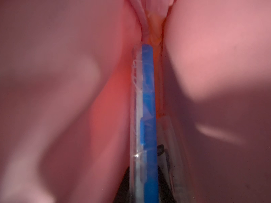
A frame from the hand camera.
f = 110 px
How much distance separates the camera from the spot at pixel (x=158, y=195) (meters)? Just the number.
0.065
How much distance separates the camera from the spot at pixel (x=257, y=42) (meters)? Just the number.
0.042
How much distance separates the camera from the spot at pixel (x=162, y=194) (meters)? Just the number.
0.062
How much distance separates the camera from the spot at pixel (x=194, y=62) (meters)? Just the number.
0.067
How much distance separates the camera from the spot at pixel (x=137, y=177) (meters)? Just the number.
0.068
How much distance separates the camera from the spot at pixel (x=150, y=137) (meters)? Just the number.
0.073
